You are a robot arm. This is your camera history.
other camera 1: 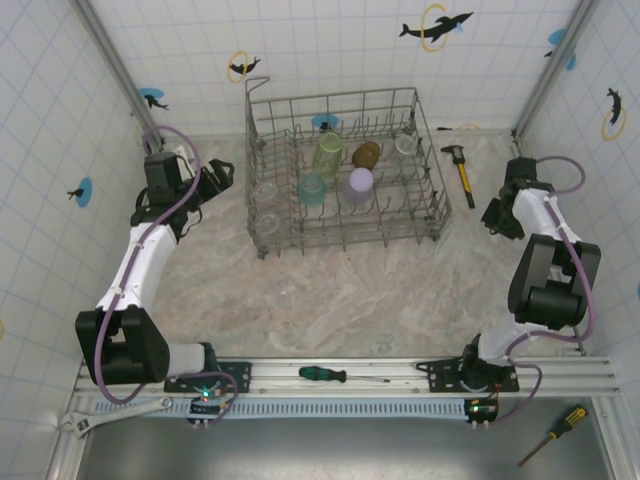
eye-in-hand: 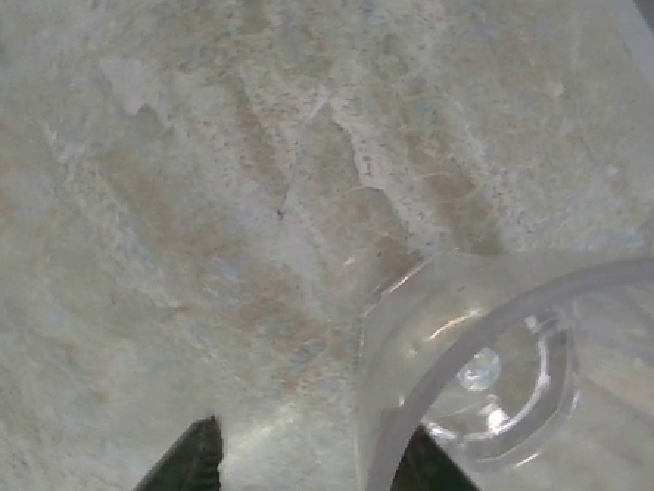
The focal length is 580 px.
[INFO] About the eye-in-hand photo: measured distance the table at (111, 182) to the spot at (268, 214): 0.05 m
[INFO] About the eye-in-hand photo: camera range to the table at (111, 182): 0.16 m
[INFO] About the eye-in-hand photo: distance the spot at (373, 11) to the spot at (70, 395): 0.14 m
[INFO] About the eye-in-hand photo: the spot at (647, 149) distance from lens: 0.17 m
